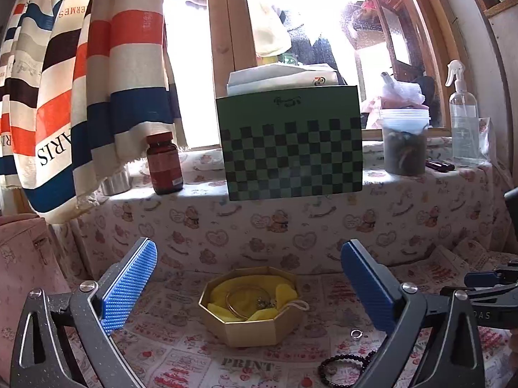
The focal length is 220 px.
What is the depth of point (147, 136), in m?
0.339
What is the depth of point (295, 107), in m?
0.241
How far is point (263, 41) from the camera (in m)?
0.607
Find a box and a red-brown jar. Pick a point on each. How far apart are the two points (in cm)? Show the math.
Box: at (288, 143), depth ≈ 25.3 cm
Red-brown jar: at (163, 162), depth ≈ 34.4 cm
Gap in the image plane ≈ 18.7 cm
Depth gap = 34.4 - 25.3 = 9.1 cm
Total distance = √(gap in the image plane² + depth gap²) = √(18.7² + 9.1²) = 20.8 cm
